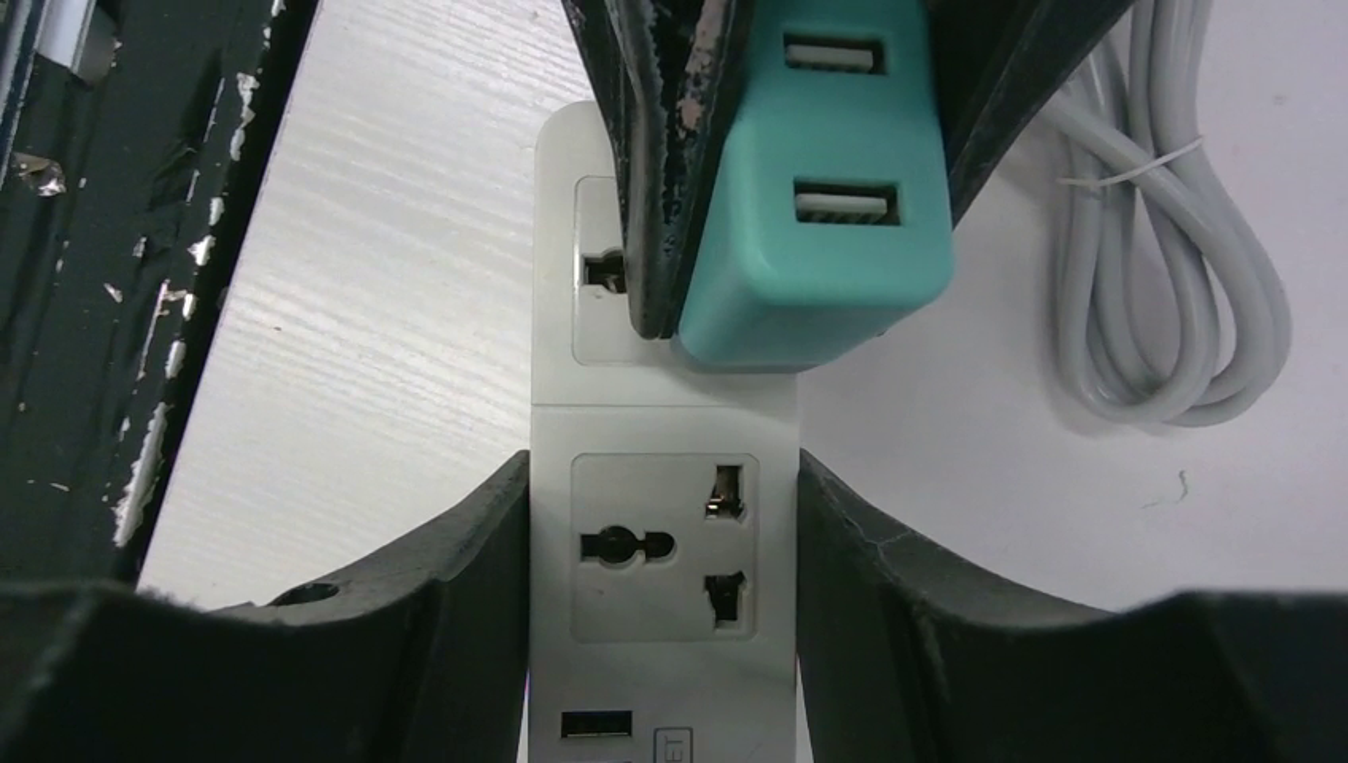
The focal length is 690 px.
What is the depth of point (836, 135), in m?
0.074
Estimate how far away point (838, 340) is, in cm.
8.8
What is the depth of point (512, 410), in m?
0.212
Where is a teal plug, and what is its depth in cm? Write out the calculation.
Location: (825, 255)
Opposite edges: (716, 185), (946, 185)
Apparent size = 946 - 716 = 230 px
Physical size ≈ 2.5 cm
Distance = focal length * physical size / apparent size = 690 * 2.5 / 230 = 7.5 cm
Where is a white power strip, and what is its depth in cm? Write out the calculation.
Location: (662, 444)
Opposite edges: (531, 432), (798, 435)
Apparent size = sqrt((798 - 531)^2 + (435 - 432)^2) = 267 px
Physical size ≈ 4.8 cm
Distance = focal length * physical size / apparent size = 690 * 4.8 / 267 = 12.4 cm
